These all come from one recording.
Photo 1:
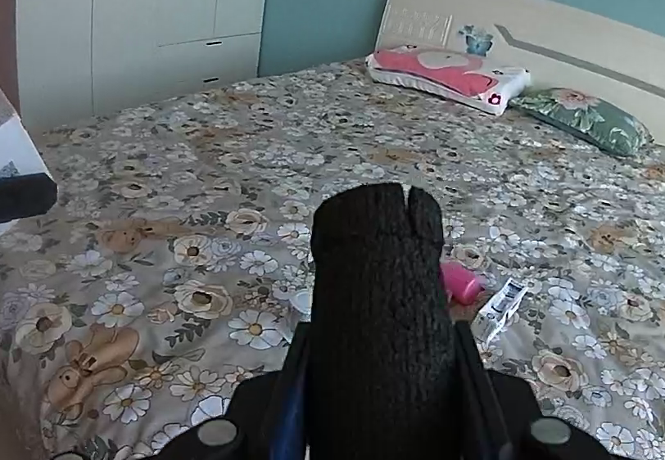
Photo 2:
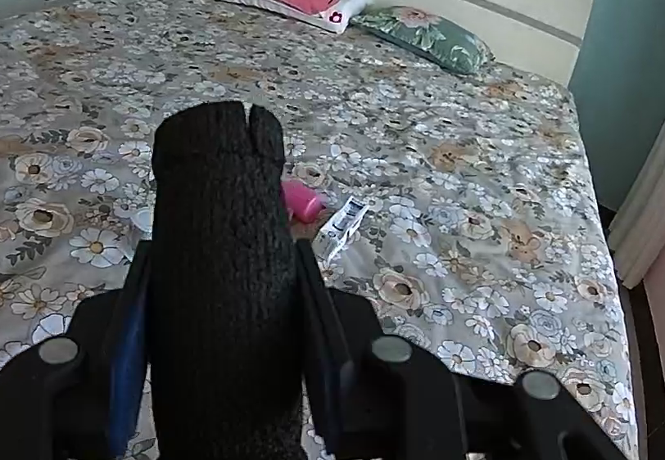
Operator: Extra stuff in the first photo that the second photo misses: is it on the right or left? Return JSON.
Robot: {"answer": "left"}
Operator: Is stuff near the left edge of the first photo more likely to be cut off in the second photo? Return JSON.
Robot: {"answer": "yes"}
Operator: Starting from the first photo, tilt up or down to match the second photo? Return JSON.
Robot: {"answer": "down"}
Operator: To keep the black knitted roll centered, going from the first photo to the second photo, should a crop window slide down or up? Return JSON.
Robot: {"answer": "up"}
